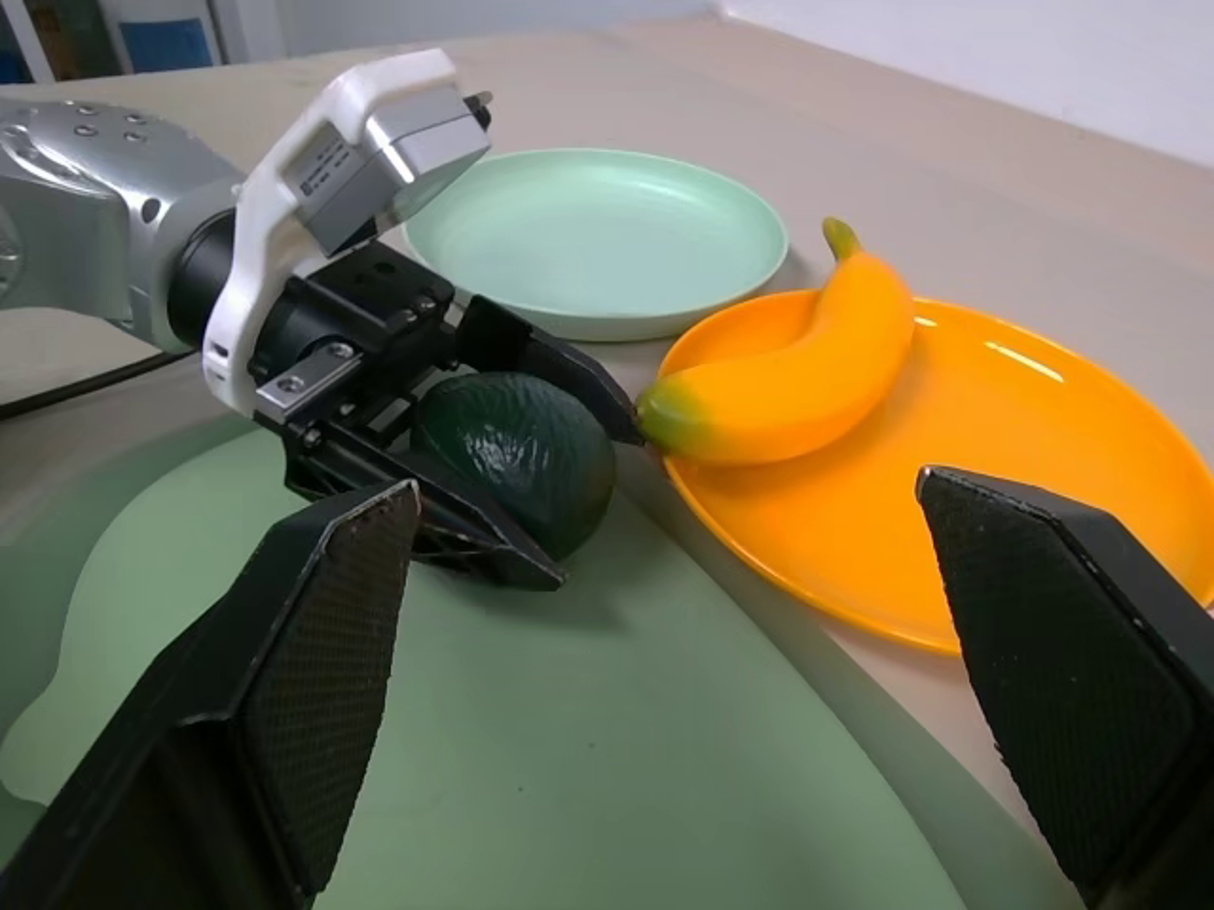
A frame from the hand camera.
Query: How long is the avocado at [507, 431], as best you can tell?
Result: ~59 millimeters
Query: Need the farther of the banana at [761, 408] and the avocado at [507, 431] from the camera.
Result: The banana
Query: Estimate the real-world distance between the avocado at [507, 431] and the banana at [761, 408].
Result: ~86 millimeters
